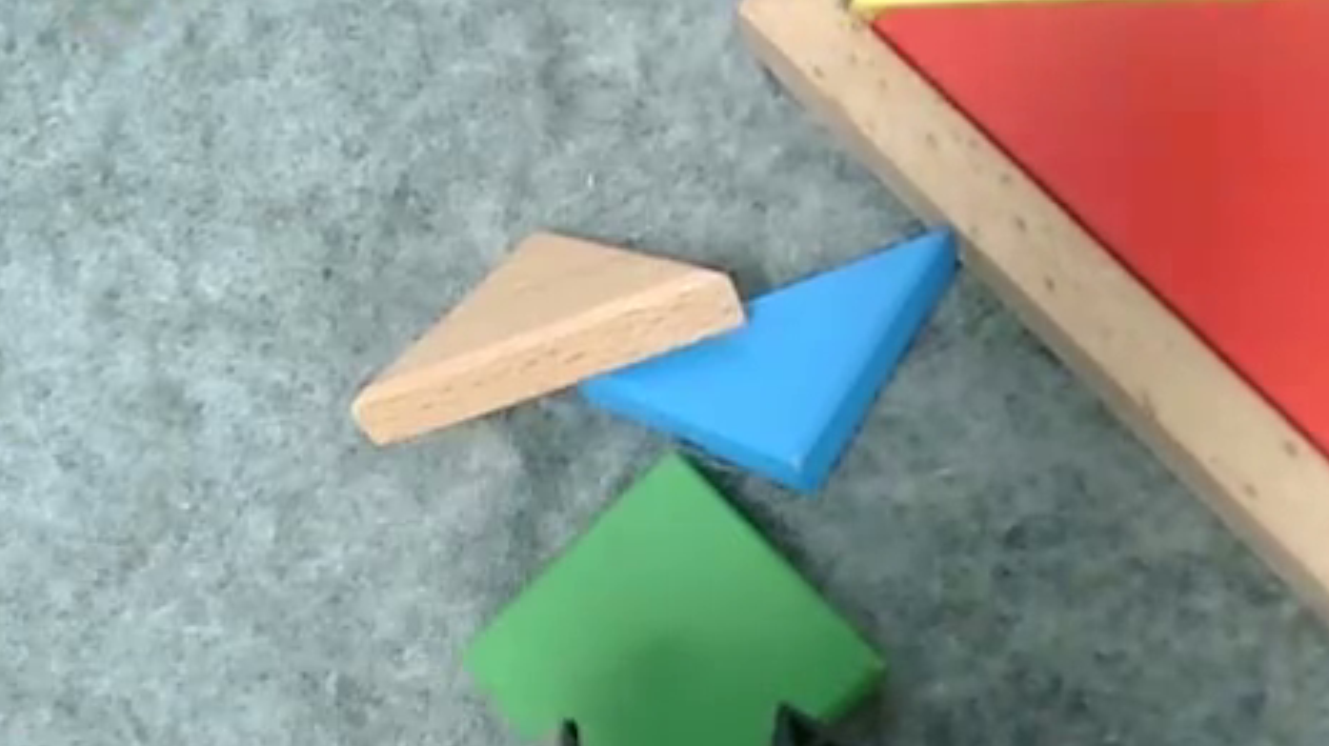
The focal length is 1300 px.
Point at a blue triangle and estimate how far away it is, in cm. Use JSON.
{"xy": [787, 355], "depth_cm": 13.7}
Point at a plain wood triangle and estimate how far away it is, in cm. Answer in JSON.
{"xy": [544, 324], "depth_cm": 13.9}
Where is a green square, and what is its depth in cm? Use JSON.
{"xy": [675, 627], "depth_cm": 13.7}
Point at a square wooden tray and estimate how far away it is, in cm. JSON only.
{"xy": [1144, 350], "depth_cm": 13.0}
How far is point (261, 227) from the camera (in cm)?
16.2
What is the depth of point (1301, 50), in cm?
13.3
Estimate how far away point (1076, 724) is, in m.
0.133
